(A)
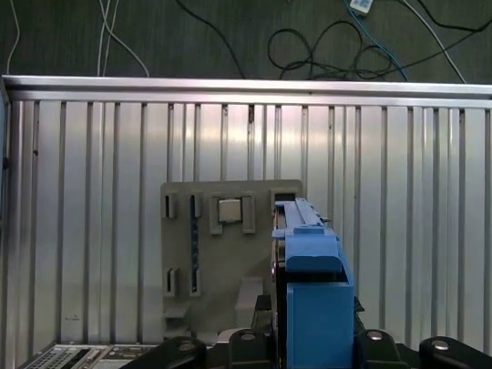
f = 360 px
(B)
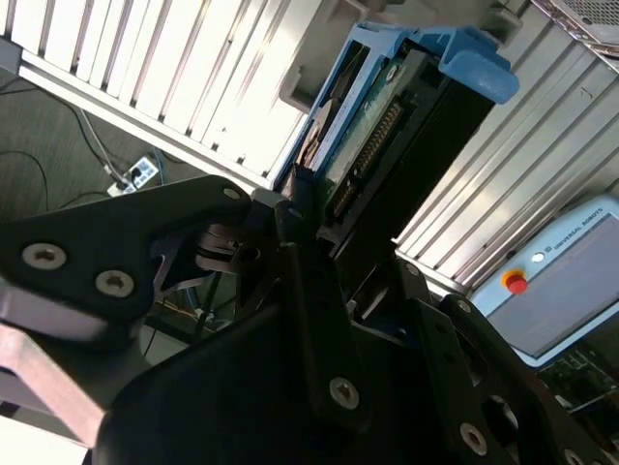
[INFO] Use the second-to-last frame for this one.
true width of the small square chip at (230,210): 3.2 cm
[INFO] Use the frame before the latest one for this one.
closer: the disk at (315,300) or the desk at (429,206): the disk
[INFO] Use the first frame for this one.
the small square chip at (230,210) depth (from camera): 52.0 cm
